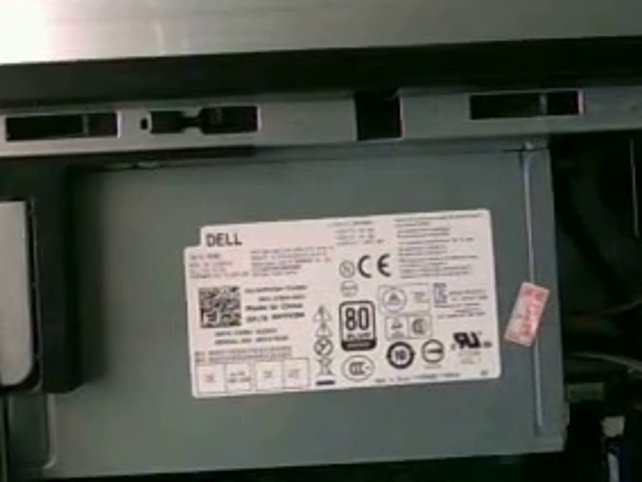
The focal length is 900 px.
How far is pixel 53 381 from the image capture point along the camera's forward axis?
0.697ft

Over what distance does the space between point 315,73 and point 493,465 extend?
8.56 inches

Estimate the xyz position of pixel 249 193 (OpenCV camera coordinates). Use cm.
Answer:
(-1.8, -1.2, 22.3)

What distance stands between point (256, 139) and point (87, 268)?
0.174ft

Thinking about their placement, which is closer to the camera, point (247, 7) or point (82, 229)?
point (82, 229)

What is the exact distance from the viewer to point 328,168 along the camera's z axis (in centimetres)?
22.4

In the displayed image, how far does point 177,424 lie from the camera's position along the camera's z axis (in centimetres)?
22.3

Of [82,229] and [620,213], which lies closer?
[82,229]

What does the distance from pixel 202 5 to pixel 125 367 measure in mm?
205

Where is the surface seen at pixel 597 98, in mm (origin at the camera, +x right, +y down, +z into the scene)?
(67, -35, 218)

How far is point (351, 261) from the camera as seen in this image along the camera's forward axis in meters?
0.225

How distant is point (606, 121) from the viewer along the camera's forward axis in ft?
0.716

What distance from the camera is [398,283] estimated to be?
0.225 metres

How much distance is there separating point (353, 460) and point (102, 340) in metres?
0.069

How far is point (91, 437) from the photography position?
22.2 centimetres

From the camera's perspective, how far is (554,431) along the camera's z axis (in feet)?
0.748

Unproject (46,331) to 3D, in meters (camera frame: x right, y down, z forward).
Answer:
(-0.065, 0.021, 0.211)

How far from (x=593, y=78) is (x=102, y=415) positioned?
145 millimetres

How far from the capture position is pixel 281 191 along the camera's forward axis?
22.3 centimetres

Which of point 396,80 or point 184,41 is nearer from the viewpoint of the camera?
point 396,80

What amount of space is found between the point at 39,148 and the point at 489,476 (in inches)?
9.44
